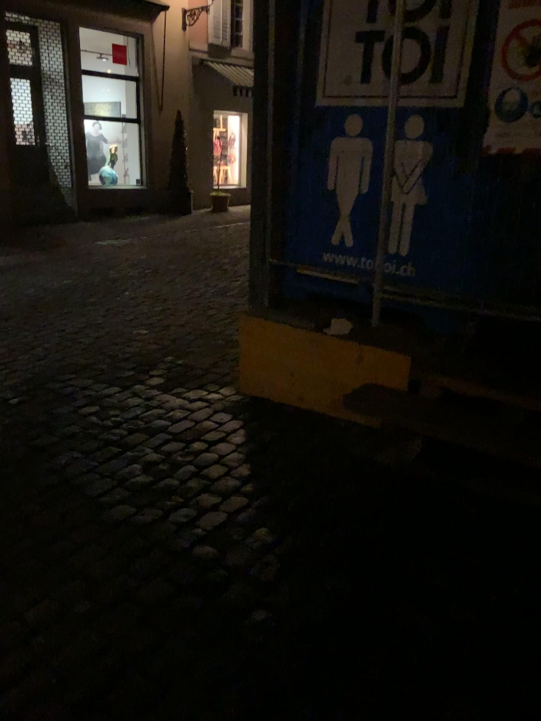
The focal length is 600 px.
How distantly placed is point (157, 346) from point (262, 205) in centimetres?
150

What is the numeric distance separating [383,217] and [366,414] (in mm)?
975

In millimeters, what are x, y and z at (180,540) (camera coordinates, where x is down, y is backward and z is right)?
(714, -2262, -338)

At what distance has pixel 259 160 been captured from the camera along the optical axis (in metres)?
3.42

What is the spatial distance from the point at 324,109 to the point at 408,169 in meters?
0.55

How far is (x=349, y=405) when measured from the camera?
2.76 m

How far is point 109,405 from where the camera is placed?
3.52m

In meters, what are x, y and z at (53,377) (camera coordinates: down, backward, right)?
(0.17, -4.00, -1.45)

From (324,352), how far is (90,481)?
132 cm

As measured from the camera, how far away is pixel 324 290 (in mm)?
3443

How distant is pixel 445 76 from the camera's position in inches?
101

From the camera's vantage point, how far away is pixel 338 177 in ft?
9.88

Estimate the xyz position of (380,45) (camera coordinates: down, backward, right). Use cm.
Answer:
(-141, -273, 51)

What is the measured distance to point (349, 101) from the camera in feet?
9.44

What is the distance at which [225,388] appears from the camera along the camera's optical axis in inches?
145

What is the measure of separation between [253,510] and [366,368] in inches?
38.1

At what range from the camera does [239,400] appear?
351cm
